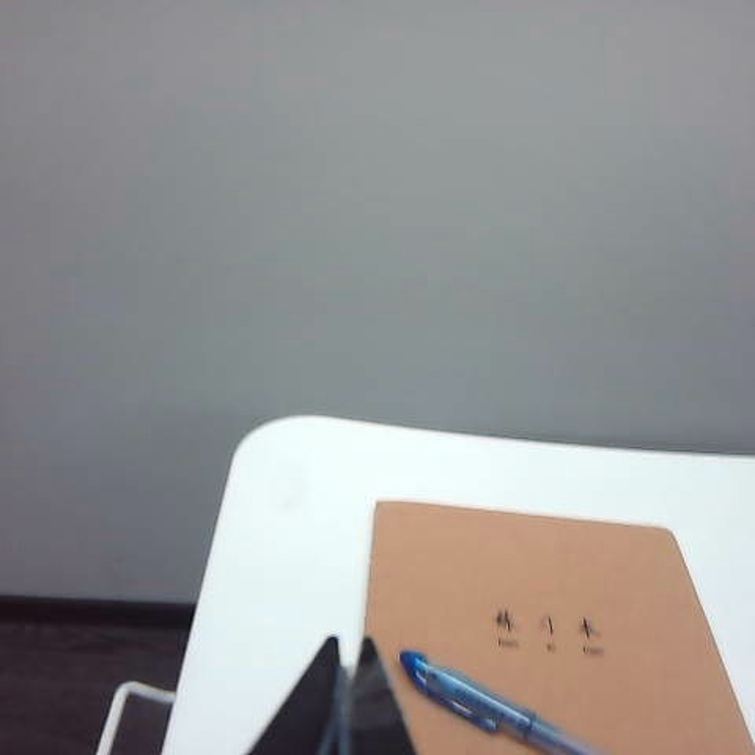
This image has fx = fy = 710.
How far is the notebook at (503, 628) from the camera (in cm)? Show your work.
Actual size ≈ 17.7 cm
Endpoints: (367, 628), (708, 628)
Size in the image = 708 − 367 = 341 px
Distance from the camera = focal length × actual size / size in the image = 710 × 17.7 / 341 = 36.9 cm
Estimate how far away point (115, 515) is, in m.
1.010
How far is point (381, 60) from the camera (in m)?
0.680
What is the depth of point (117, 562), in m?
1.069
